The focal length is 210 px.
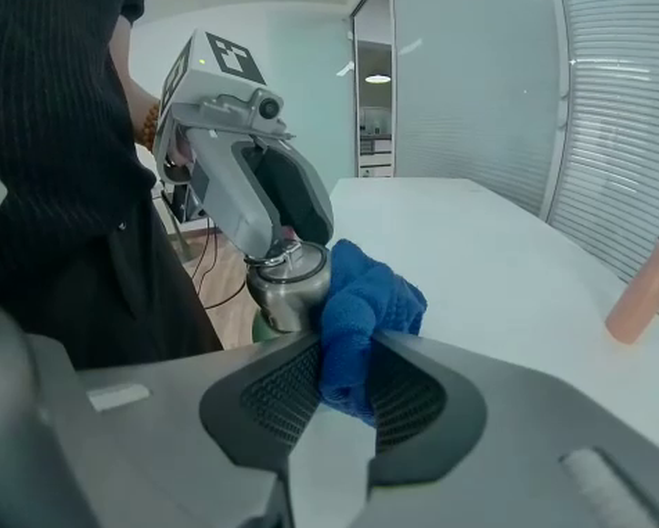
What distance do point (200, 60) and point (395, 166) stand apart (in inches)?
62.20

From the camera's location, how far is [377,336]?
0.097m

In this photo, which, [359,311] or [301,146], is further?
[301,146]

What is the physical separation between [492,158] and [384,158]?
199.6cm

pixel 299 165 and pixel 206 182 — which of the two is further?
pixel 299 165

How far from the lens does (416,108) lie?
0.984 metres

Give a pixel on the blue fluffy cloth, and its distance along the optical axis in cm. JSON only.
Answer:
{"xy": [362, 312], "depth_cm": 10.2}

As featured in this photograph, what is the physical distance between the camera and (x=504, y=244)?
12.42 inches

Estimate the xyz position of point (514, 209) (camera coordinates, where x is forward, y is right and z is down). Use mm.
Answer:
(441, 515, -133)

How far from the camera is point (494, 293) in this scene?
0.768ft

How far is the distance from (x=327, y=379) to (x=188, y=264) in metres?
2.269

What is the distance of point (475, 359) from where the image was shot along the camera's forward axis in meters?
0.067

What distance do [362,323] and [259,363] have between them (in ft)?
0.158

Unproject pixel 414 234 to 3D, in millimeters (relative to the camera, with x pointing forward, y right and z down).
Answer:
(385, 166, -54)

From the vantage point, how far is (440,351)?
0.256ft

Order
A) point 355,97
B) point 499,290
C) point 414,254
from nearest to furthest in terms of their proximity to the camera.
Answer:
point 499,290
point 414,254
point 355,97

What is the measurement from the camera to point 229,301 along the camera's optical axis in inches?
57.04

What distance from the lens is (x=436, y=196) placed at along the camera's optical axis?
0.563 metres
